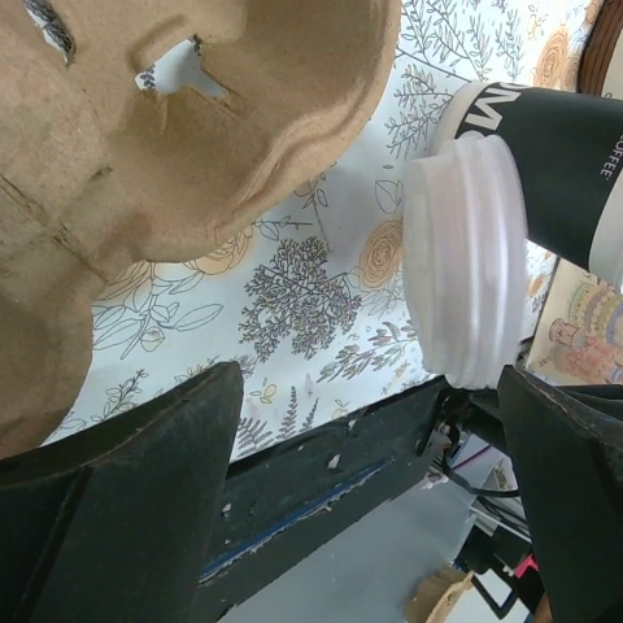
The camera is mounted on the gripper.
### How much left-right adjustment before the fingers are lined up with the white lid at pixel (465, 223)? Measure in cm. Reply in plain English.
Relative to the jaws, the side-to-side position of the white lid at pixel (465, 223) is 3 cm to the right.

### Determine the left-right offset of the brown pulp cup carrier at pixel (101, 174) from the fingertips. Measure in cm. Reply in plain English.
The off-center distance of the brown pulp cup carrier at pixel (101, 174) from the gripper centerline is 5 cm to the left.

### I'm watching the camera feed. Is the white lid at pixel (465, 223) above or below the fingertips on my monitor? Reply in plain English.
The white lid at pixel (465, 223) appears above the fingertips in the photo.

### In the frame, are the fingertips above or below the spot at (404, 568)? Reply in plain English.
The fingertips appear above the spot at (404, 568) in the frame.

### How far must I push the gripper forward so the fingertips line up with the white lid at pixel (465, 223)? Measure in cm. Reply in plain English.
Along where the gripper points, the separation between its tips and the white lid at pixel (465, 223) is 4 cm.

